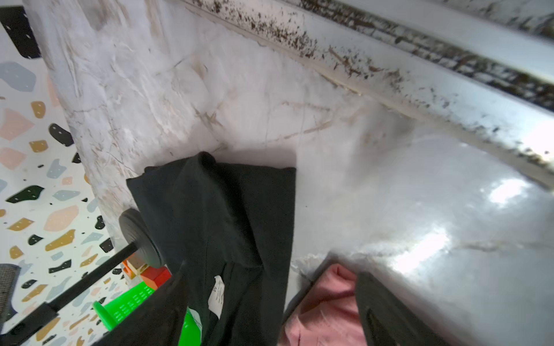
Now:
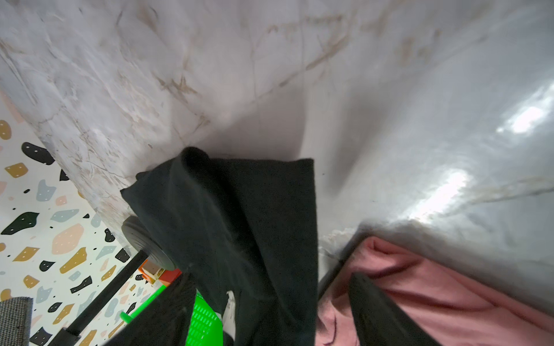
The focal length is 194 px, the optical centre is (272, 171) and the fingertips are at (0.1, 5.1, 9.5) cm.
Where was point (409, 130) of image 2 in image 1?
[367, 191]
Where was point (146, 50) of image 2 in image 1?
[191, 88]
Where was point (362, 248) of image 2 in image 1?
[328, 271]
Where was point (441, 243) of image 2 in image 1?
[387, 278]
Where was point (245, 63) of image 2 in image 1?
[263, 117]
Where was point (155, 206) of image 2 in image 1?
[157, 197]
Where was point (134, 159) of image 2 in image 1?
[153, 160]
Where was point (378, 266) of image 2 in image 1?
[338, 289]
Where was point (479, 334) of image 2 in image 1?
out of view
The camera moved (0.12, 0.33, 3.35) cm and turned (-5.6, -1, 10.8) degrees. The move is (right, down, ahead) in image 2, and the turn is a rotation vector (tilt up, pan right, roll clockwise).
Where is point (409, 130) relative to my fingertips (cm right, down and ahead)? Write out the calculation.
In image 1: (367, 191)
Lens distortion: small
Corrected for the turn = (367, 191) rotated by (5.6, 1, -10.8) degrees = (371, 154)
Disparity in x = 371 - 409 = -38 px
Pixels from centre = 371 - 272 = 99 px
Depth = (focal length * move right - pixels from centre * move ahead) / disparity = (194 * 0.12 - 99 * 3.35) / (-38) = (23.28 - 331.65) / (-38) = -308.37 / (-38) = 8.1 cm
Right of the camera = (x - centre x) * depth / focal length = (409 - 272) * 8.1 / 194 = 5.7 cm
Down from the camera = (y - centre y) * depth / focal length = (130 - 171) * 8.1 / 194 = -1.7 cm
Offset = (right, down, depth) - fingertips = (5.7, -1.7, 8.1) - (0.1, 5.1, 9.5) = (5.6, -6.8, -1.4) cm
Is that point where the fingertips would close? no
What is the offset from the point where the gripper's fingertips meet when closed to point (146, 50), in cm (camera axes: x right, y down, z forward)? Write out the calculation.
In image 1: (191, 88)
Lens distortion: small
Corrected for the turn = (191, 88) rotated by (5.6, 1, -10.8) degrees = (175, 83)
Disparity in y = 83 - 50 = 33 px
Pixels from centre = 83 - 171 = -88 px
Depth = (focal length * move down - pixels from centre * move ahead) / disparity = (194 * 0.33 - (-88) * 3.35) / 33 = (64.02 - (-294.8)) / 33 = 358.82 / 33 = 10.9 cm
Right of the camera: about -7.1 cm
Down from the camera: about -6.4 cm
Offset = (right, down, depth) - fingertips = (-7.1, -6.4, 10.9) - (0.1, 5.1, 9.5) = (-7.2, -11.5, 1.4) cm
Is that point where the fingertips would close? no
